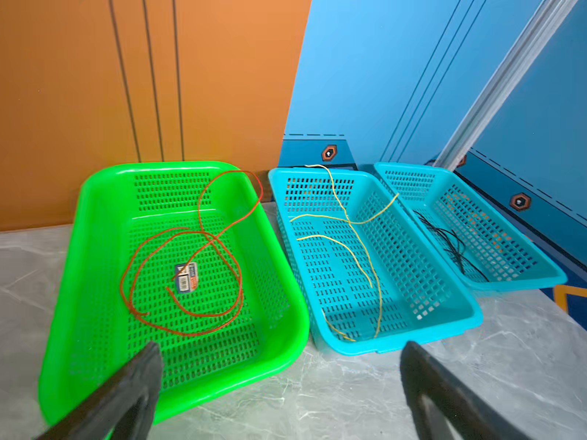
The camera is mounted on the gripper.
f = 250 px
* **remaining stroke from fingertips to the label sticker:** 10.0 inches.
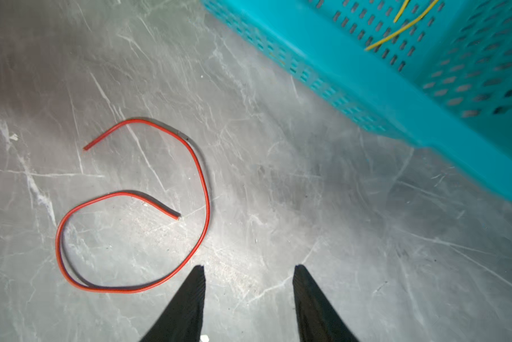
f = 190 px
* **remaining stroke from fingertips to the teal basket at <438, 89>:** 3.7 inches.
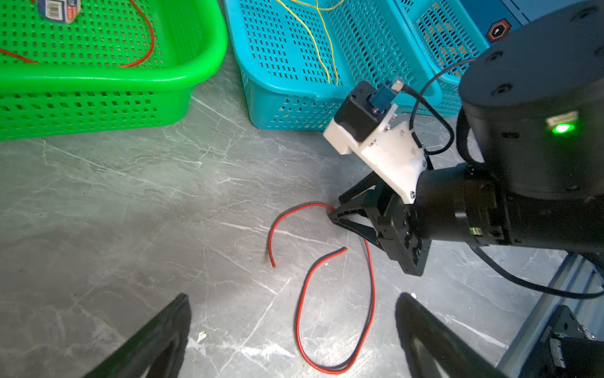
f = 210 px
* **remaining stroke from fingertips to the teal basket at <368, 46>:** 13.7 inches.
